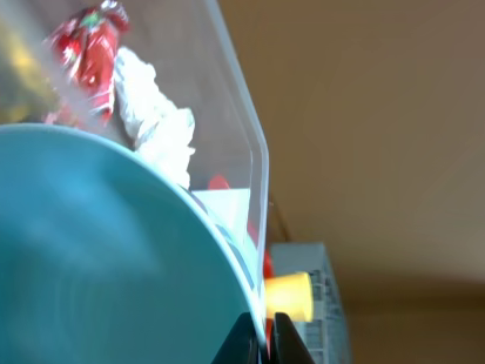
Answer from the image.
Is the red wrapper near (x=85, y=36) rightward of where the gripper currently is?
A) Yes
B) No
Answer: B) No
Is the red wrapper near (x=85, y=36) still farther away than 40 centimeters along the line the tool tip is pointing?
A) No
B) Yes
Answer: A) No
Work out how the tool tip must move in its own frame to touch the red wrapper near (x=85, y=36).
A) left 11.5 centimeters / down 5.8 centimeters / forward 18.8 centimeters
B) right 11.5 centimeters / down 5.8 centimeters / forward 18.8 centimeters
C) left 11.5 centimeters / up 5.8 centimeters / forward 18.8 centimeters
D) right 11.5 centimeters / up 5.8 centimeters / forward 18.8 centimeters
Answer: C) left 11.5 centimeters / up 5.8 centimeters / forward 18.8 centimeters
